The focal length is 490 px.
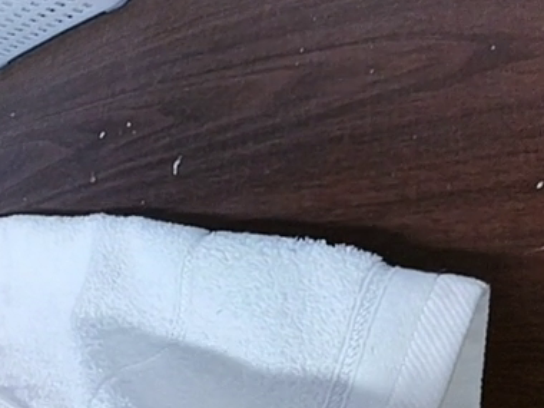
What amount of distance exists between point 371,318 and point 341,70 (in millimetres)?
103

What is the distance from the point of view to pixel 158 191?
0.723 feet

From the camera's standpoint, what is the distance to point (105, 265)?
0.646ft

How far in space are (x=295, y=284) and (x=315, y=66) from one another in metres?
0.096

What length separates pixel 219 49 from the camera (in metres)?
0.228

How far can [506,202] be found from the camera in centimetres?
14.2

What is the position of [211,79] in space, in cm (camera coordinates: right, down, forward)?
(-2.9, -5.9, 22.4)

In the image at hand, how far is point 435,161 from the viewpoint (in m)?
0.158

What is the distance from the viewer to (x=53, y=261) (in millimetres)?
219

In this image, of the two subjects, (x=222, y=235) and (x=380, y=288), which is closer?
(x=380, y=288)

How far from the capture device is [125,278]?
188 mm

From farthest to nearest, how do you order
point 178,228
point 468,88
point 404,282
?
point 178,228 > point 468,88 > point 404,282

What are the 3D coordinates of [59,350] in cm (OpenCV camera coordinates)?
(-9.9, 6.5, 20.3)

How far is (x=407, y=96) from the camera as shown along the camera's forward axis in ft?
0.558

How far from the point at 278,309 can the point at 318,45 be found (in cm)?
11.3

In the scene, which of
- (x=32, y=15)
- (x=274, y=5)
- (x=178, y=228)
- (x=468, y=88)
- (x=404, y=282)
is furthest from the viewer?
(x=32, y=15)

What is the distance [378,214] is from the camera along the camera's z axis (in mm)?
163

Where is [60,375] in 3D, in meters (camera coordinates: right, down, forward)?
(-0.097, 0.076, 0.197)

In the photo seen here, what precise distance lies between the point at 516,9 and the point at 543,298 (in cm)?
10.7

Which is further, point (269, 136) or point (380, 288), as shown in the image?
point (269, 136)

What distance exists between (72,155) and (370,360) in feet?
0.702

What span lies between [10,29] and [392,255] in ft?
0.967

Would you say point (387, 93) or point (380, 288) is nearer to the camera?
point (380, 288)
